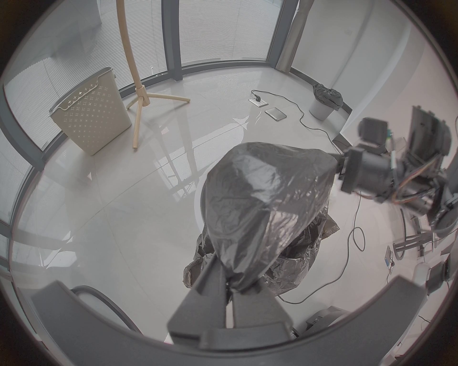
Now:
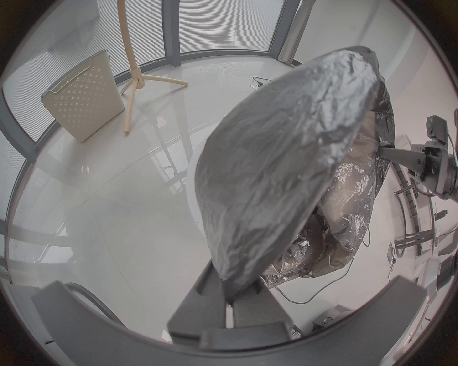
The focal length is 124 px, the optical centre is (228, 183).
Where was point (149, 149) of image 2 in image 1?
[157, 164]
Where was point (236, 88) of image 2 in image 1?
[235, 102]
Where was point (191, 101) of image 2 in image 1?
[193, 117]
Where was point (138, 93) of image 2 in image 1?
[144, 109]
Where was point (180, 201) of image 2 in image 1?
[186, 211]
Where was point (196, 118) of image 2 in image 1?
[199, 134]
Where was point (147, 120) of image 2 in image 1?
[153, 136]
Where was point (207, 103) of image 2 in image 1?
[208, 119]
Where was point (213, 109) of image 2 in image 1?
[214, 125]
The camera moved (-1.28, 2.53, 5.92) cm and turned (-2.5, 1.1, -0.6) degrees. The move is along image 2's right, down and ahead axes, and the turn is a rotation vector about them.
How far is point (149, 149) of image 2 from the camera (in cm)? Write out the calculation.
In image 1: (157, 164)
Lens distortion: too large to triangulate
Depth ≈ 42.9 cm
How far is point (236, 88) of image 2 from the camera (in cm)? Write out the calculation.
In image 1: (235, 102)
Lens distortion: too large to triangulate
Depth ≈ 67.6 cm
